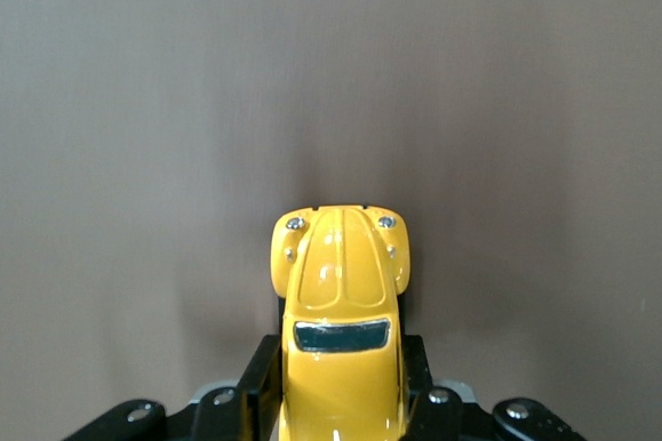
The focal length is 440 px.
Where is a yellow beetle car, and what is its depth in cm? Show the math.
Location: (339, 255)
Edges: (282, 333), (399, 333)
Apparent size = 399 - 282 = 117 px
Physical size ≈ 3.6 cm
Depth = focal length · physical size / apparent size = 440 · 3.6 / 117 = 13.5 cm
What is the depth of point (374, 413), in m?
0.13
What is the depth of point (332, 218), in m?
0.14
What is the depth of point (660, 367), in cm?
17.7
